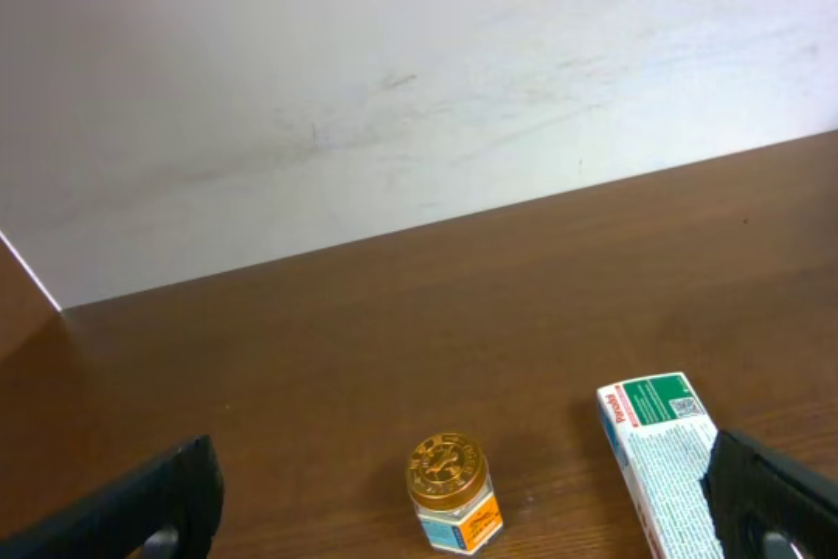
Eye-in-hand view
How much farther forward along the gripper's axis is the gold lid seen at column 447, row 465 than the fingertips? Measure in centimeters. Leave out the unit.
10.7
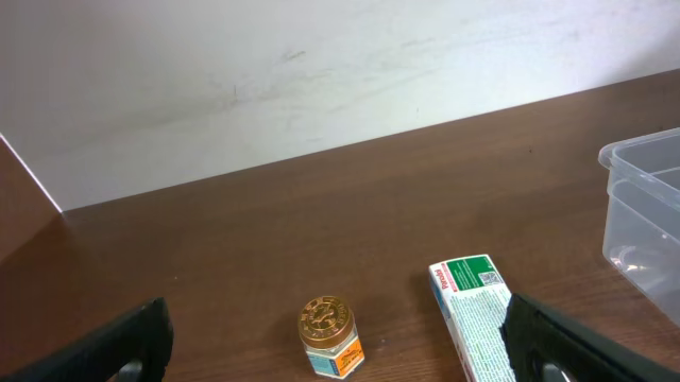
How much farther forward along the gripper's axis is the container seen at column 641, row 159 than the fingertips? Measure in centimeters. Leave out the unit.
17.2
